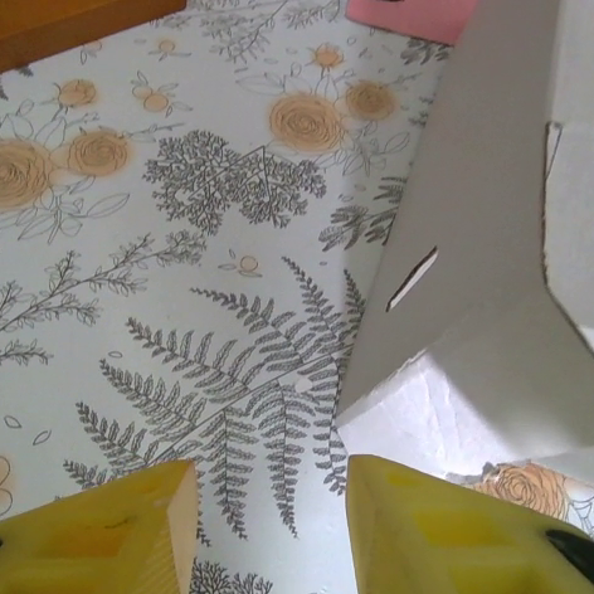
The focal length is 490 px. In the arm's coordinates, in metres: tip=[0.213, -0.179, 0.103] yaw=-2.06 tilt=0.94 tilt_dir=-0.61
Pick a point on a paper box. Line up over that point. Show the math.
Paper box: pixel (509, 346)
Spot straight below the gripper: (234, 516)
Offset right in the picture ~ 0.043 m
Offset up in the picture ~ 0.022 m
Picture right, in the arm's axes = (cos(yaw), sin(yaw)) = (cos(-2.06), sin(-2.06)) = (-0.470, -0.883)
Picture up, in the arm's axes = (-sin(yaw), cos(yaw)) = (0.883, -0.470)
Move = offset right * picture right + offset up * picture up = 0.043 * (-0.470, -0.883) + 0.022 * (0.883, -0.470) = (-0.001, -0.048) m
Target = tip + move = (0.213, -0.179) + (-0.001, -0.048) = (0.212, -0.227) m
Length of the move = sqrt((-0.001)**2 + (-0.048)**2) = 0.048 m
Already lined up (within 0.02 m)? 0.048 >= 0.02, so no
